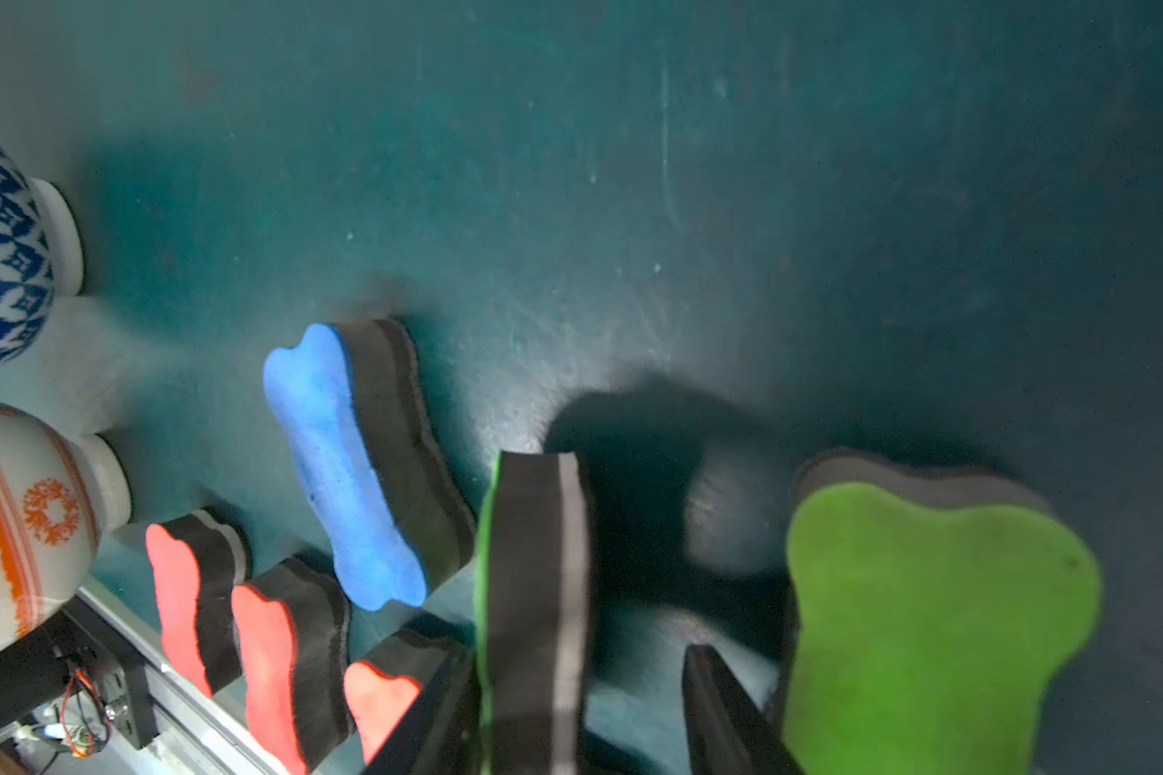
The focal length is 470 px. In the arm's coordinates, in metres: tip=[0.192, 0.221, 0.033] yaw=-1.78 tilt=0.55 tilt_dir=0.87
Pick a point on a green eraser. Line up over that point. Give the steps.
Green eraser: at (529, 584)
Going straight down, the gripper lands at: (587, 688)
Gap right in the image ≈ -0.009 m
Gap up in the image ≈ 0.023 m
Image right, in the arm's axes = (cos(yaw), sin(yaw)) = (cos(-1.78), sin(-1.78)) = (-0.208, -0.978)
Image up, in the arm's axes = (-sin(yaw), cos(yaw)) = (0.978, -0.208)
Move = gap right * image right + gap up * image up = -0.009 * (-0.208, -0.978) + 0.023 * (0.978, -0.208) = (0.024, 0.004) m
New position = tip + move = (0.192, 0.221) + (0.024, 0.004) = (0.216, 0.225) m
Distance to move = sqrt(0.024^2 + 0.004^2) = 0.024 m
Lined up to begin with (within 0.02 m)? 0.024 >= 0.02, so no
